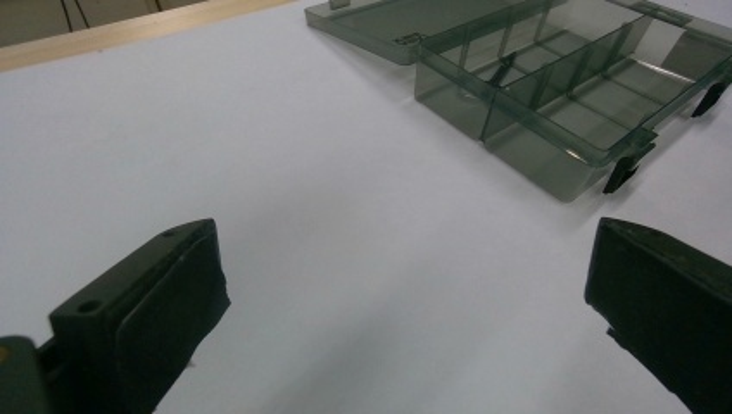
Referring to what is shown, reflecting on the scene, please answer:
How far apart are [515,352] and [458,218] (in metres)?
0.071

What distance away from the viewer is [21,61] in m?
0.306

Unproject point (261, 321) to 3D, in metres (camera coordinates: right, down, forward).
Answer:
(-0.044, 0.049, 0.159)

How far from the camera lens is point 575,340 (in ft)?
0.517

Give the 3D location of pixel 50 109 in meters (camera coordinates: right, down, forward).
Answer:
(-0.206, -0.064, 0.244)

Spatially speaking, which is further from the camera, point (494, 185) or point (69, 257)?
point (494, 185)

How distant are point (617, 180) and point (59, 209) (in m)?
0.296

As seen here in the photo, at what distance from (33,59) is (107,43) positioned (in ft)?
0.184

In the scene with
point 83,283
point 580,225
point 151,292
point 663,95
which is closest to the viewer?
point 151,292

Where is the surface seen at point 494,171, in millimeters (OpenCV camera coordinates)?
(77, -20, 220)

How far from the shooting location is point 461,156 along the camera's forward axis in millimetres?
228

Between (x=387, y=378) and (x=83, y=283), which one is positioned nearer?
(x=387, y=378)

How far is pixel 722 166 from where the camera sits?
22.8 cm

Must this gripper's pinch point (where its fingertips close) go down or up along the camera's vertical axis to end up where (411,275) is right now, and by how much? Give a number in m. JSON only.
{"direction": "down", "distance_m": 0.025}

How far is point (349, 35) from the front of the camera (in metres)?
0.299

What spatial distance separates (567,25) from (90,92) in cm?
38.9

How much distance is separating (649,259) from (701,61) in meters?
0.303

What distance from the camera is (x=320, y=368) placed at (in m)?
0.147

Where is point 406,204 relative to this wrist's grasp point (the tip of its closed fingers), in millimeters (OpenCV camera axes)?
(12, -8, 89)

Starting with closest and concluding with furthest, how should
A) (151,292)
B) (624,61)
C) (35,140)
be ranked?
1. (151,292)
2. (35,140)
3. (624,61)

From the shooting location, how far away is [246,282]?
0.170 m

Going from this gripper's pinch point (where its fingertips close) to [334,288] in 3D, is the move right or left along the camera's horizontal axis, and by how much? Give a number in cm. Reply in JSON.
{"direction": "left", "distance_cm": 2.4}

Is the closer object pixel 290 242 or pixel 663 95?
pixel 290 242

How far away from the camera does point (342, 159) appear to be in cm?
22.2

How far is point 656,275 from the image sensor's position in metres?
0.071

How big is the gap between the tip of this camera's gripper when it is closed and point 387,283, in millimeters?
66

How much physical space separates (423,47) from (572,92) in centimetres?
11.9
